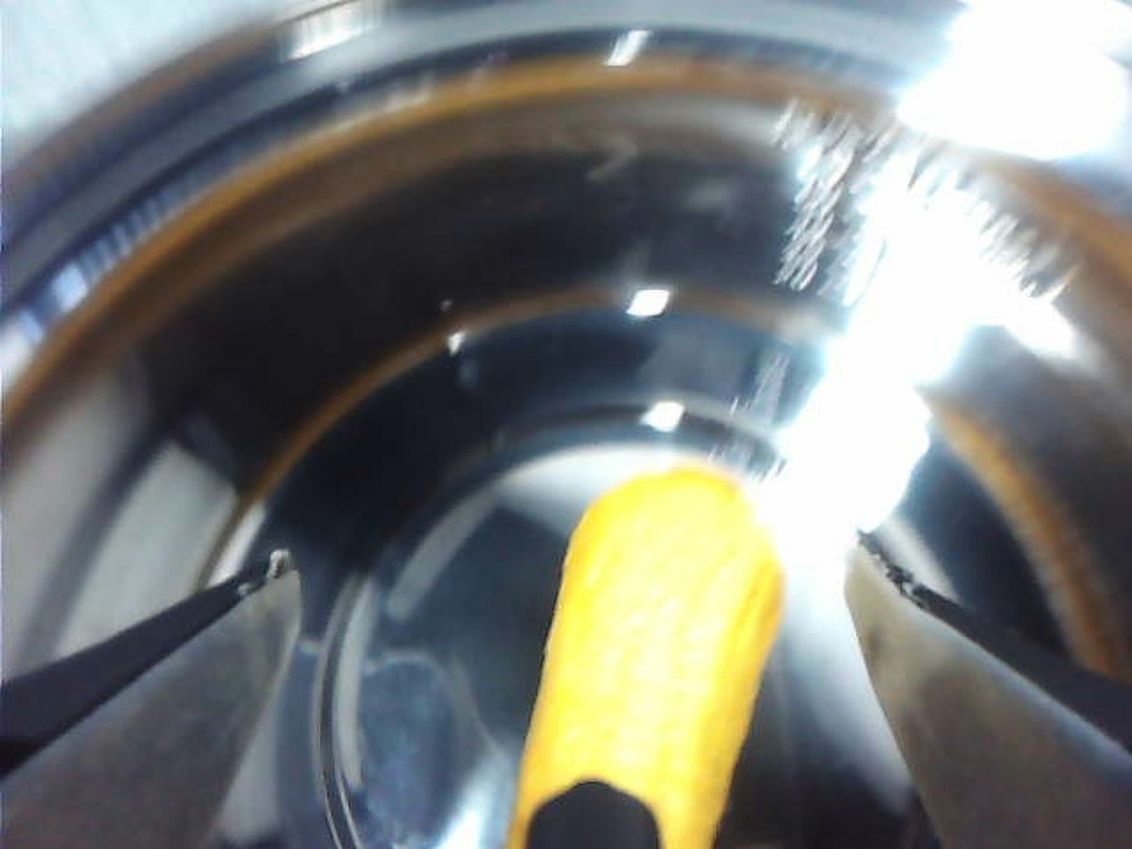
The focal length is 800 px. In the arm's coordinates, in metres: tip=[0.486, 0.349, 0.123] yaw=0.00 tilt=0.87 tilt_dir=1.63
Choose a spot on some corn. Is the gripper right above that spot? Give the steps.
Corn: pixel (653, 639)
Spot straight below the gripper: (579, 575)
Offset right in the image ≈ 0.012 m
Offset up in the image ≈ -0.010 m
Image right, in the arm's axes = (cos(yaw), sin(yaw)) = (cos(0.00), sin(0.00)) = (1.000, 0.000)
Image up, in the arm's axes = (-sin(yaw), cos(yaw)) = (0.000, 1.000)
Move = offset right · image right + offset up · image up = 0.012 · (1.000, 0.000) + (-0.010) · (0.000, 1.000) = (0.012, -0.010) m
Target = tip + move = (0.486, 0.349) + (0.012, -0.010) = (0.498, 0.339) m
Distance to move = √(0.012² + (-0.010)²) = 0.016 m
Lined up (within 0.02 m)? 0.016 < 0.02, so yes
